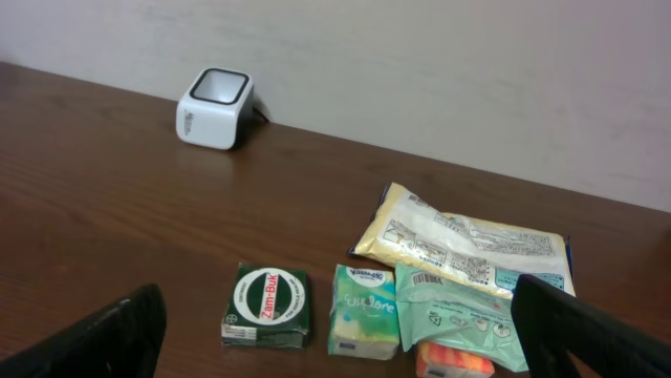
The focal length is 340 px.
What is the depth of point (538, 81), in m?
0.526
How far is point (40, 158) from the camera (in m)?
0.412
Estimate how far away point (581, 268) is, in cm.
40.2
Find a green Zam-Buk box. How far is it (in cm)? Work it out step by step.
Location: (266, 318)
Endpoints: (229, 304), (308, 308)
Apparent span = sqrt((308 - 229)^2 + (308 - 304)^2) = 79 px
Physical span: about 5.9 cm
Depth = focal length * physical span / apparent span = 340 * 5.9 / 79 = 25.4 cm
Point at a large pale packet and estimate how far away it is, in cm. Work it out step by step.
Location: (474, 251)
Endpoints: (374, 219), (571, 279)
Apparent span = sqrt((571 - 374)^2 + (279 - 219)^2) = 206 px
Physical span: about 18.9 cm
Depth = focal length * physical span / apparent span = 340 * 18.9 / 206 = 31.2 cm
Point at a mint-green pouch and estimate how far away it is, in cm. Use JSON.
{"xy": [451, 314], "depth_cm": 24.3}
